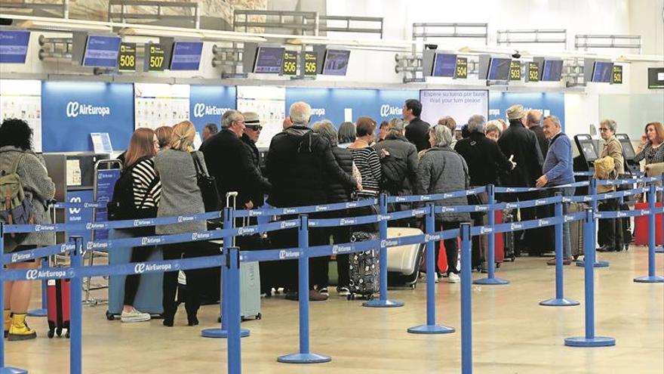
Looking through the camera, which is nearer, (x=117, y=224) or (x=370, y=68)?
(x=117, y=224)

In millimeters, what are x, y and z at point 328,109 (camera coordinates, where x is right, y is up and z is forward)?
(-57, 1303, 22250)

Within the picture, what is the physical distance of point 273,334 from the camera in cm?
982

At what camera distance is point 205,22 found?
20109mm

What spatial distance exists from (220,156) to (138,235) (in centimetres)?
108

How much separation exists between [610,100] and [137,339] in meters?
22.7

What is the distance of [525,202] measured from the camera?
491 inches

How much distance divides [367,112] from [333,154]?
1139cm

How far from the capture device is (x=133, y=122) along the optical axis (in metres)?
18.3

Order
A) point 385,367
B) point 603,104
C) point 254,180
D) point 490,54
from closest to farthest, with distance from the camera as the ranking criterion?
point 385,367 → point 254,180 → point 490,54 → point 603,104

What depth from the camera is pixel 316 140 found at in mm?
11578

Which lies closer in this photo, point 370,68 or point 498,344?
point 498,344

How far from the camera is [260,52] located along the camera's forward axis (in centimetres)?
1975

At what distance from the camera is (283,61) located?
2044 centimetres

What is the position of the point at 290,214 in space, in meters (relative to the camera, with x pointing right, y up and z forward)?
(-0.37, -0.24, 11.65)

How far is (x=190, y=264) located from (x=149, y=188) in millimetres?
3611

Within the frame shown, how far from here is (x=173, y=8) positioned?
63.4ft

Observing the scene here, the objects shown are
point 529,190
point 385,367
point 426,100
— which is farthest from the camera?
point 426,100

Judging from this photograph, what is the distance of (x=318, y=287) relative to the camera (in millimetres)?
12023

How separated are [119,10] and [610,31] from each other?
16088 millimetres

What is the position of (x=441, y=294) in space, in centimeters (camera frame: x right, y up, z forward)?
(103, -100, 1228)

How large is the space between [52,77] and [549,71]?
13.2 meters

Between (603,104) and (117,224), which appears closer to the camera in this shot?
(117,224)
